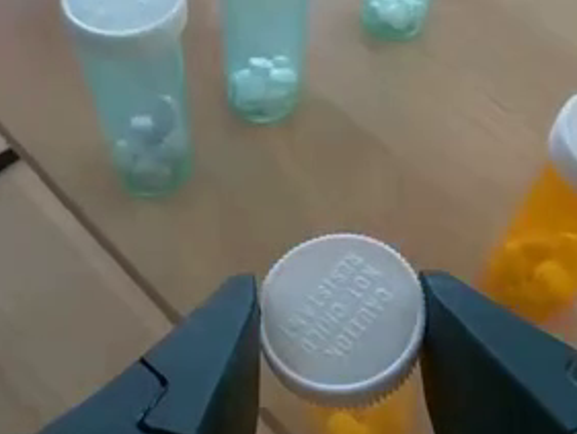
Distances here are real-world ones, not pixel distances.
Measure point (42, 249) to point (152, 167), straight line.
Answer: 18.3 cm
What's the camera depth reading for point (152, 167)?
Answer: 17.9 cm
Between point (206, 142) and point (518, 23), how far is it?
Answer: 11.8 cm
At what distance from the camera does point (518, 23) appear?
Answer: 22.8 cm
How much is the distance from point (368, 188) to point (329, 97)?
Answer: 3.4 cm
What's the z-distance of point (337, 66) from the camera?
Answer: 21.1 cm
